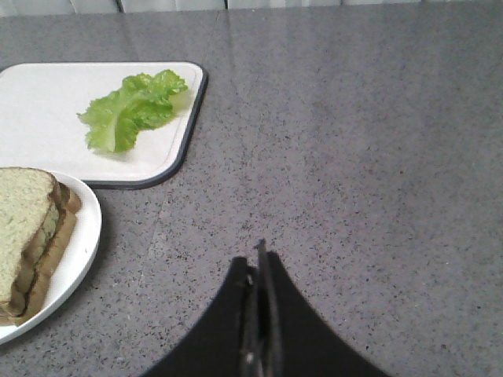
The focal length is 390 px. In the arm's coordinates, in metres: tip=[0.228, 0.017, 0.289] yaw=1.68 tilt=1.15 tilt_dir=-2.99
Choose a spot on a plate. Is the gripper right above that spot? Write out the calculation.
Plate: at (79, 254)
Where the gripper would land: below the picture
Error right in the picture ≈ -0.171 m
Error up in the picture ≈ 0.137 m
Picture right, in the arm's axes = (cos(yaw), sin(yaw)) = (cos(1.68), sin(1.68)) = (-0.109, 0.994)
Picture up, in the arm's axes = (-sin(yaw), cos(yaw)) = (-0.994, -0.109)
Move = error right * picture right + error up * picture up = -0.171 * (-0.109, 0.994) + 0.137 * (-0.994, -0.109) = (-0.118, -0.185) m
New position = tip + move = (0.228, 0.017) + (-0.118, -0.185) = (0.110, -0.168) m
Length of the move = sqrt((-0.118)^2 + (-0.185)^2) = 0.219 m
Lined up (within 0.02 m)? 0.219 >= 0.02, so no
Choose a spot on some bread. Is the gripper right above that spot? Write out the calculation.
Bread: at (39, 207)
Where the gripper would land: below the picture
Error right in the picture ≈ -0.198 m
Error up in the picture ≈ 0.163 m
Picture right, in the arm's axes = (cos(yaw), sin(yaw)) = (cos(1.68), sin(1.68)) = (-0.109, 0.994)
Picture up, in the arm's axes = (-sin(yaw), cos(yaw)) = (-0.994, -0.109)
Move = error right * picture right + error up * picture up = -0.198 * (-0.109, 0.994) + 0.163 * (-0.994, -0.109) = (-0.140, -0.215) m
New position = tip + move = (0.228, 0.017) + (-0.140, -0.215) = (0.088, -0.198) m
Length of the move = sqrt((-0.140)^2 + (-0.215)^2) = 0.257 m
Lined up (within 0.02 m)? 0.257 >= 0.02, so no
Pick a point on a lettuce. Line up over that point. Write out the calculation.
Lettuce: at (137, 107)
Where the gripper would land: below the picture
Error right in the picture ≈ -0.153 m
Error up in the picture ≈ 0.330 m
Picture right, in the arm's axes = (cos(yaw), sin(yaw)) = (cos(1.68), sin(1.68)) = (-0.109, 0.994)
Picture up, in the arm's axes = (-sin(yaw), cos(yaw)) = (-0.994, -0.109)
Move = error right * picture right + error up * picture up = -0.153 * (-0.109, 0.994) + 0.330 * (-0.994, -0.109) = (-0.311, -0.188) m
New position = tip + move = (0.228, 0.017) + (-0.311, -0.188) = (-0.083, -0.171) m
Length of the move = sqrt((-0.311)^2 + (-0.188)^2) = 0.363 m
Lined up already (within 0.02 m)? 0.363 >= 0.02, so no
